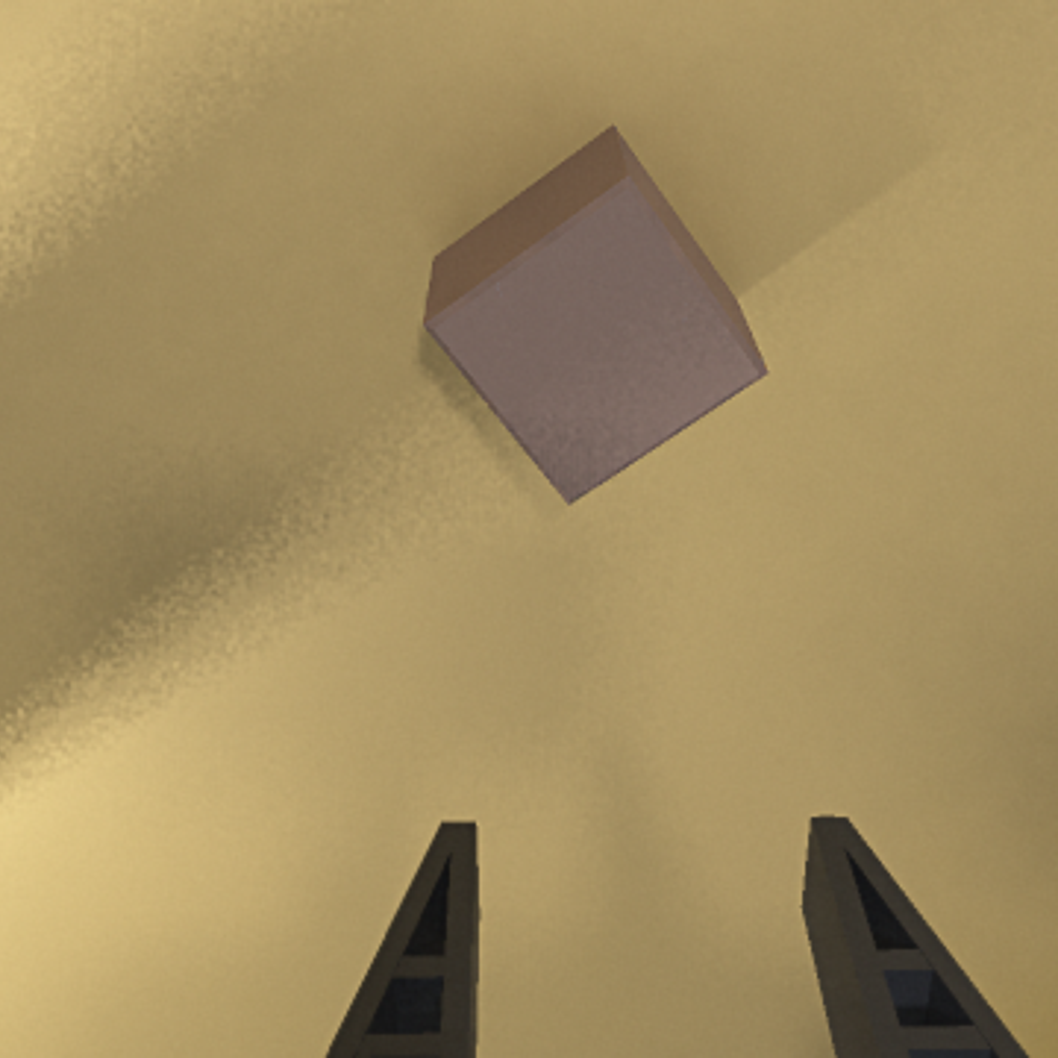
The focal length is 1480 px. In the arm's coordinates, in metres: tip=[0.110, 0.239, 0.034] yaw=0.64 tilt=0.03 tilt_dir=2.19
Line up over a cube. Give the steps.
Cube: at (589, 318)
Where the gripper would land: (589, 432)
Offset right in the picture: about 0.000 m
Offset up in the picture: about 0.018 m
Picture right, in the arm's axes = (cos(yaw), sin(yaw)) = (cos(0.64), sin(0.64)) = (0.802, 0.597)
Picture up, in the arm's axes = (-sin(yaw), cos(yaw)) = (-0.597, 0.802)
Move = offset right * picture right + offset up * picture up = 0.000 * (0.802, 0.597) + 0.018 * (-0.597, 0.802) = (-0.011, 0.014) m
Target = tip + move = (0.110, 0.239) + (-0.011, 0.014) = (0.099, 0.253) m
Distance to move = sqrt((-0.011)^2 + 0.014^2) = 0.018 m
Already lined up (within 0.02 m)? 0.018 < 0.02, so yes
